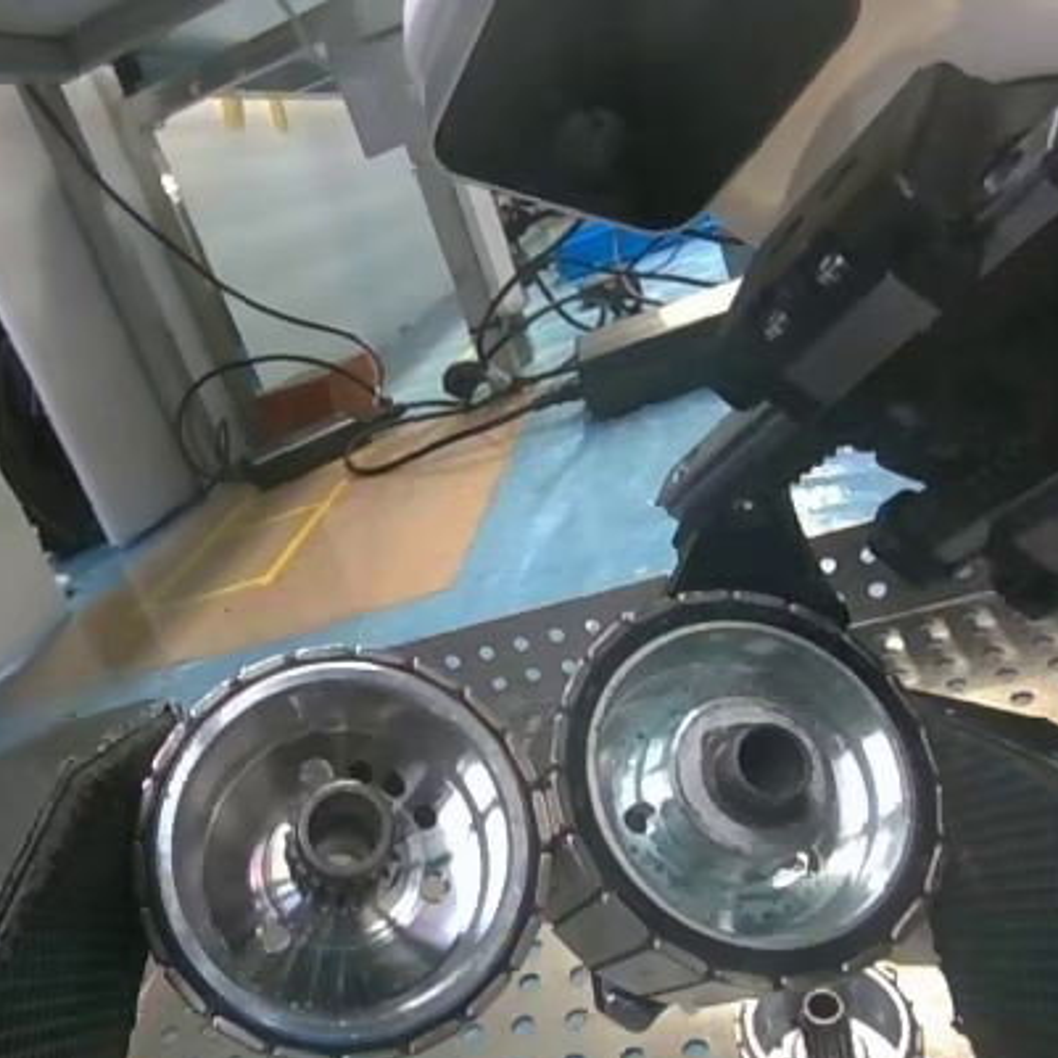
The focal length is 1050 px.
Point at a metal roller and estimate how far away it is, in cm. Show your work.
Position in the image: (341, 864)
Edges: (142, 896), (530, 819)
Apparent size = √((530 − 142)² + (896 − 819)²) = 396 px
Physical size ≈ 3.2 cm
Depth = focal length × physical size / apparent size = 1050 × 3.2 / 396 = 8.5 cm
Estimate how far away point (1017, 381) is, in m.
0.126
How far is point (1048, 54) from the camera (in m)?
0.114
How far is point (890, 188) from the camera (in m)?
0.110
